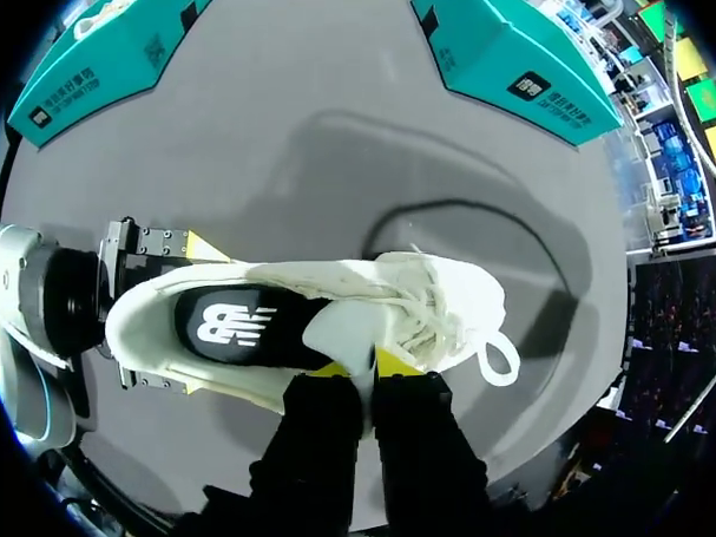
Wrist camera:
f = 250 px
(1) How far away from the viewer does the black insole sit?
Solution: ~15.9 cm.
